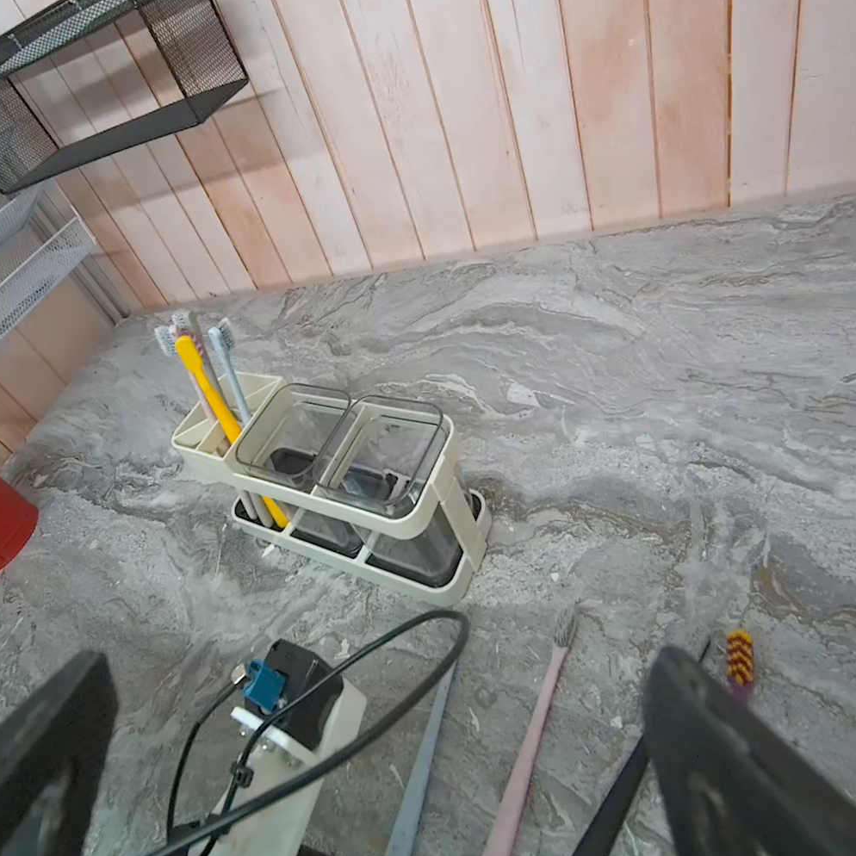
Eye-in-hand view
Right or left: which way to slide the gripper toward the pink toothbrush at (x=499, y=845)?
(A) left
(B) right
(B) right
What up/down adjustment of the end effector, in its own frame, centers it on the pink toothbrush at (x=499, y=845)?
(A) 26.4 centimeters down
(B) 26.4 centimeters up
(A) 26.4 centimeters down
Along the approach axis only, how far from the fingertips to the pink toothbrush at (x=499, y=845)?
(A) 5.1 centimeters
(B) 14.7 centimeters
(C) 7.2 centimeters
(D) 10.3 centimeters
(D) 10.3 centimeters
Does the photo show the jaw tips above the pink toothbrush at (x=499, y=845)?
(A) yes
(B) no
(A) yes
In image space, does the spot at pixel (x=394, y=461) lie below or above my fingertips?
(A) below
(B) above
(B) above
